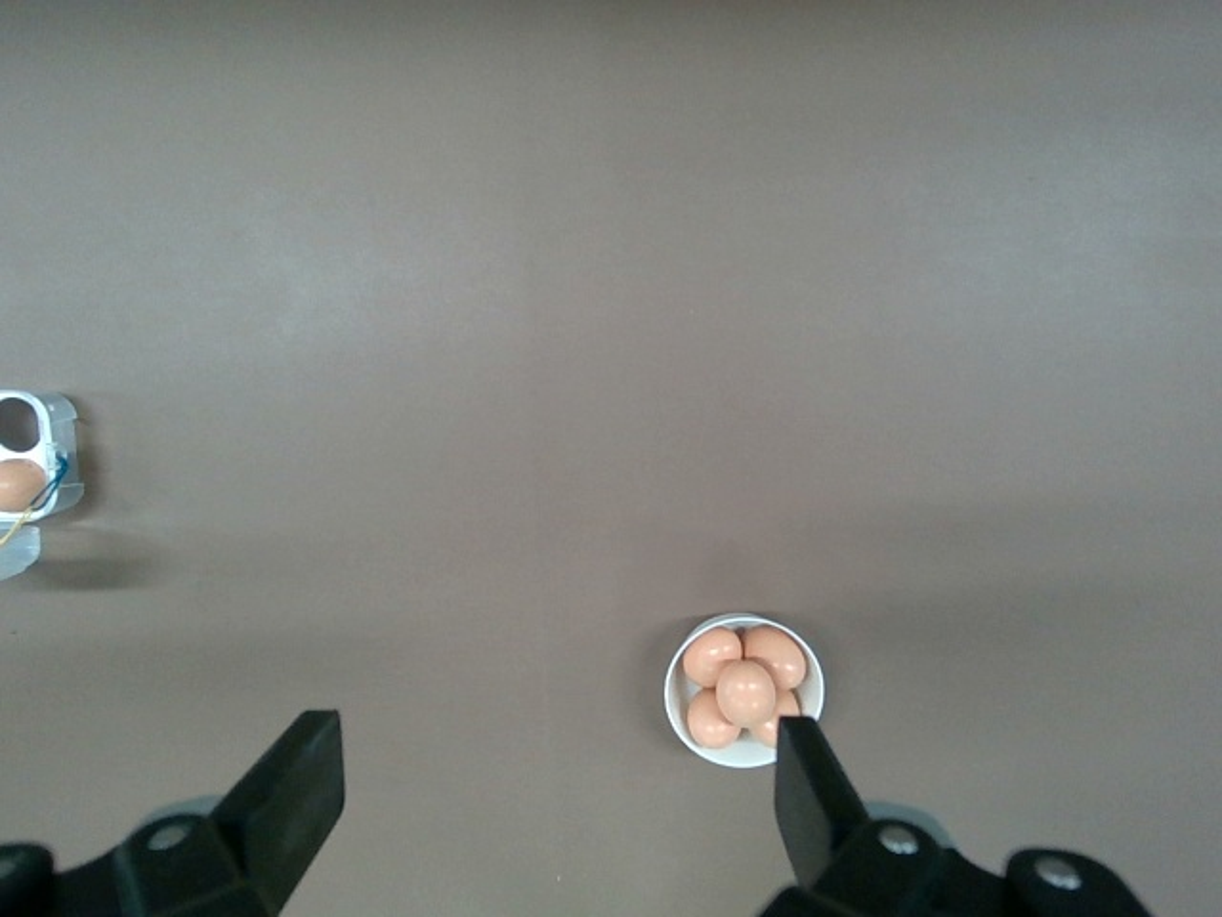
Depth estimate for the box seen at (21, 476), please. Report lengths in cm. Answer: 54.4
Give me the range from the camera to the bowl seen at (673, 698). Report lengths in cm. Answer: 56.0
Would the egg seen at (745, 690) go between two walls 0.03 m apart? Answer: No
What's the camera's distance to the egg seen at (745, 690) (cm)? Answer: 51.5
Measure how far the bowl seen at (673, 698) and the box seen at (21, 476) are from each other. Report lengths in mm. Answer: 514
